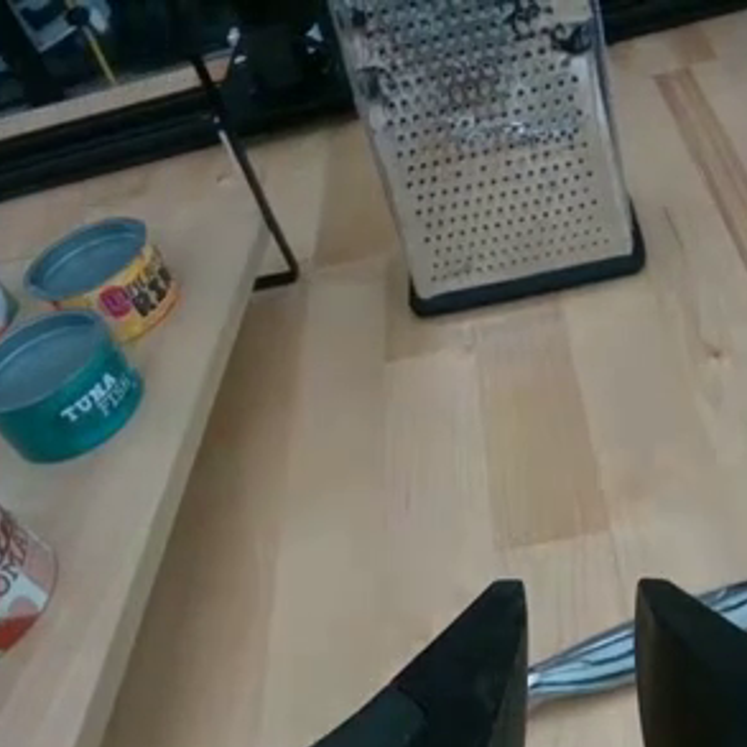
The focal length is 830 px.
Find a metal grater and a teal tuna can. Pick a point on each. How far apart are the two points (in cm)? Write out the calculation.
Metal grater: pixel (478, 72), depth ≈ 35.9 cm
Teal tuna can: pixel (52, 383), depth ≈ 35.2 cm
Offset across the image ≈ 22.8 cm
Depth offset = 35.9 − 35.2 = 0.7 cm
Distance = √(offset across the image² + depth offset²) = √(22.8² + 0.7²) = 22.8 cm
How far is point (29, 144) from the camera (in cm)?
69.0
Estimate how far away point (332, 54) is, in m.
0.626
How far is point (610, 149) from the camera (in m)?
0.386
